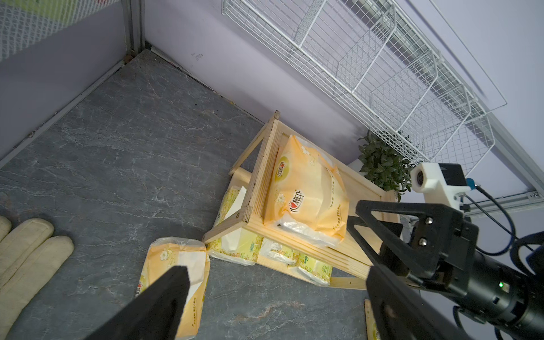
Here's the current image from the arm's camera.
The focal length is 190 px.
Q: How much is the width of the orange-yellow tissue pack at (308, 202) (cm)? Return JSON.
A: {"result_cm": 11}
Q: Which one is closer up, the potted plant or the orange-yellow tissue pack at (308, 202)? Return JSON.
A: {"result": "orange-yellow tissue pack"}
